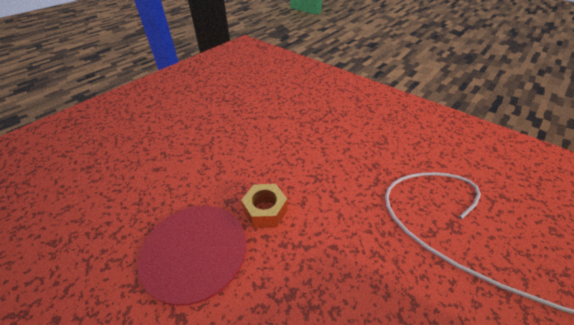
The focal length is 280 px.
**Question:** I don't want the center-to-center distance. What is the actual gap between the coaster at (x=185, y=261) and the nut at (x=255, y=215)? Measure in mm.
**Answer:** 9

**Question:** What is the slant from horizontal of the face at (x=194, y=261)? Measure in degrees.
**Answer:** 0

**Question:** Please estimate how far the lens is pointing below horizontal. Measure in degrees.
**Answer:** 45

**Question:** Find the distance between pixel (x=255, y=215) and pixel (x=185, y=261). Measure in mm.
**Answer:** 71

